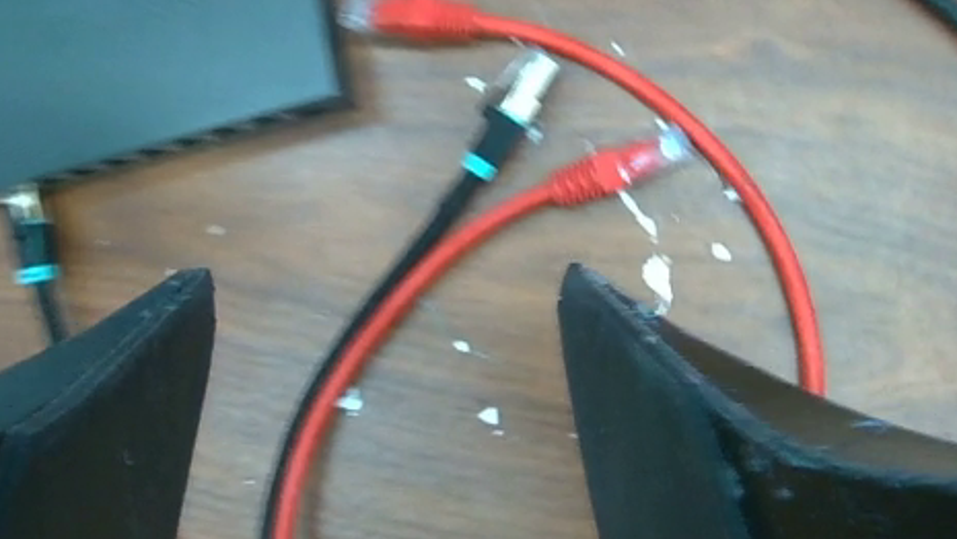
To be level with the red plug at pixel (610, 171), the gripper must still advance eight centimetres.
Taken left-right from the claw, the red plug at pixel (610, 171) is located seven centimetres to the right.
